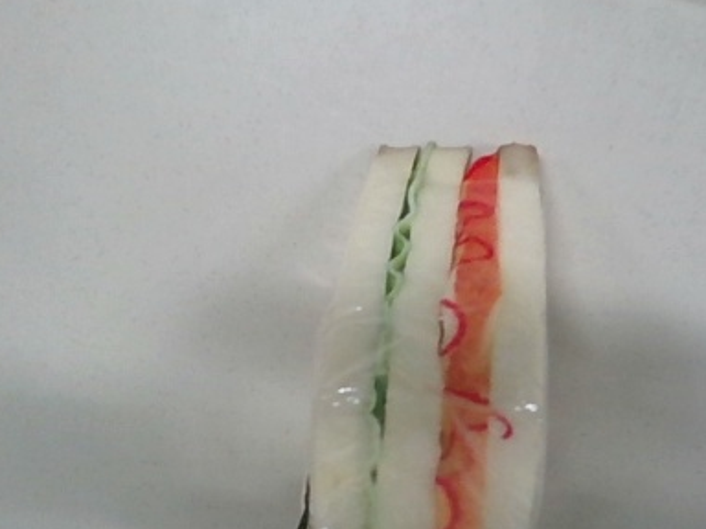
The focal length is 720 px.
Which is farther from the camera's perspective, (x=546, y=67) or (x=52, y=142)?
(x=52, y=142)

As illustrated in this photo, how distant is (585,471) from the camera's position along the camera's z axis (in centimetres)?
21.4

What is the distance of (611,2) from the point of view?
0.644ft

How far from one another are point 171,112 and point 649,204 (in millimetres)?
141

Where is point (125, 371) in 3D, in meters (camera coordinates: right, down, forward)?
(-0.071, 0.034, 0.230)

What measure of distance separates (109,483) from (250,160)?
115mm

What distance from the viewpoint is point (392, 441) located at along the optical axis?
0.144 m

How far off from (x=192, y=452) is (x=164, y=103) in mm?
107

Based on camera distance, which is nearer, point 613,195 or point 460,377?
point 460,377

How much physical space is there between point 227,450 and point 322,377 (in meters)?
0.089

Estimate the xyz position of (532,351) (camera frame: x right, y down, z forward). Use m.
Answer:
(0.038, 0.019, 0.149)

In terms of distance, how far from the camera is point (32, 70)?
0.222 m

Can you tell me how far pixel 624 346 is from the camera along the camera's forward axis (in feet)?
0.679

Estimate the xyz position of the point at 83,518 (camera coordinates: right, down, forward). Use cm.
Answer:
(-8.9, 8.5, 24.0)

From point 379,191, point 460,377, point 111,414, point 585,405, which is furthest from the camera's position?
point 111,414

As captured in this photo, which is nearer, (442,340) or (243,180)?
(442,340)

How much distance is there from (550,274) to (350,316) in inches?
3.04

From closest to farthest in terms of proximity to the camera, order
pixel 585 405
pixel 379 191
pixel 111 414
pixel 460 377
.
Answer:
pixel 460 377
pixel 379 191
pixel 585 405
pixel 111 414

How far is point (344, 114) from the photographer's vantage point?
0.691ft

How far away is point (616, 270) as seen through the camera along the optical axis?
20.5cm

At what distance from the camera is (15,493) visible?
0.794 feet

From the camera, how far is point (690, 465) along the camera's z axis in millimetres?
209

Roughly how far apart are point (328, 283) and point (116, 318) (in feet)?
0.220
